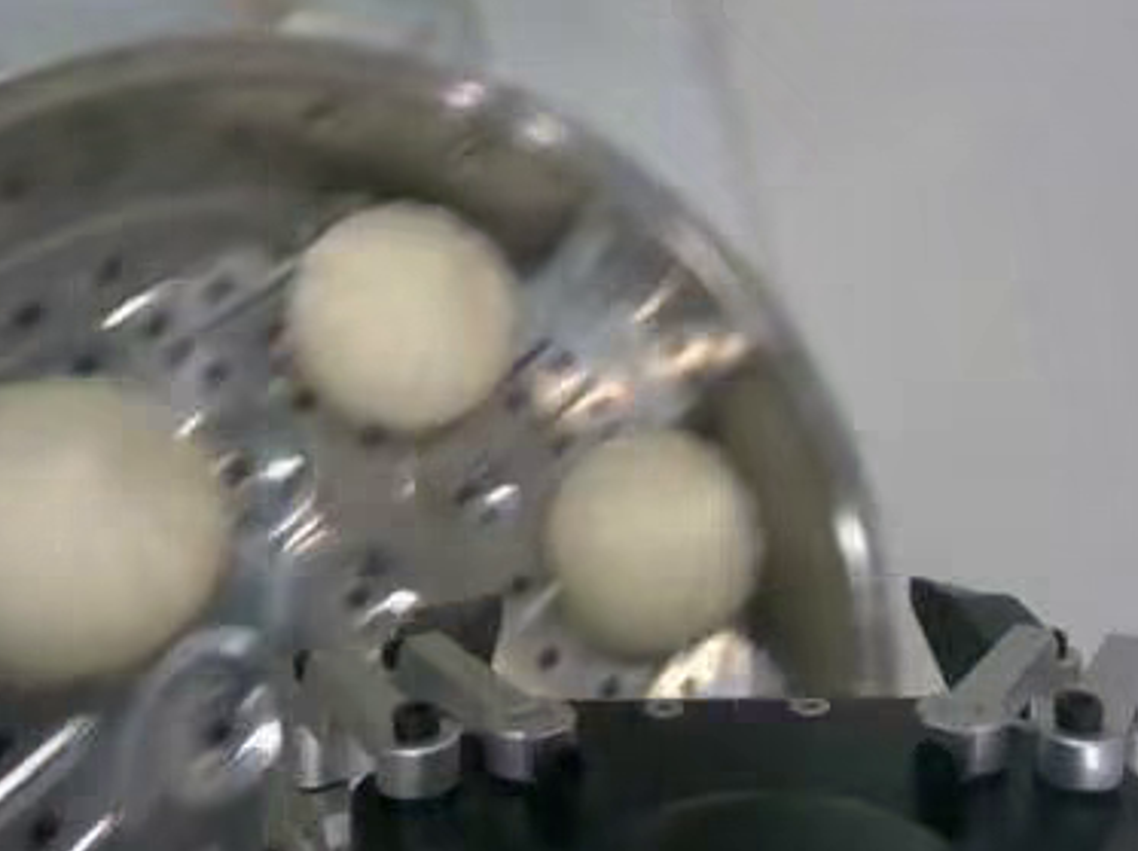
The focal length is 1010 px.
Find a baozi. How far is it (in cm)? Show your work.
Pixel: (654, 538)
Edge pixels: (558, 591), (747, 490)
Size in the image = sqrt((747 - 558)^2 + (591 - 490)^2) = 214 px
Actual size: about 7.0 cm
Distance = focal length * actual size / size in the image = 1010 * 7.0 / 214 = 33.0 cm
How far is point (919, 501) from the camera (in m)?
0.58
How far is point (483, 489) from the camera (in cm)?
34.2
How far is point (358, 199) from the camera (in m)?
0.36
